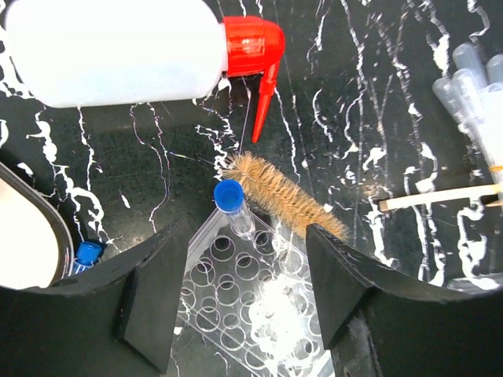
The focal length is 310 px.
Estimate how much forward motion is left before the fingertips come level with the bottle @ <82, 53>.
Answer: 78 millimeters
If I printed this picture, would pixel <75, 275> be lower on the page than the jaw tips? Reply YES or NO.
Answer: YES
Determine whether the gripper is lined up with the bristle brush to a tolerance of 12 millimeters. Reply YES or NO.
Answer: NO
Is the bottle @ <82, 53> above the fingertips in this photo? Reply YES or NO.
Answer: YES
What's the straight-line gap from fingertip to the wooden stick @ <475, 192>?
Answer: 185 millimeters
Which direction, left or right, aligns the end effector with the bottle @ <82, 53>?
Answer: left
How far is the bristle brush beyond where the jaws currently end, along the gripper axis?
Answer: 52 millimeters
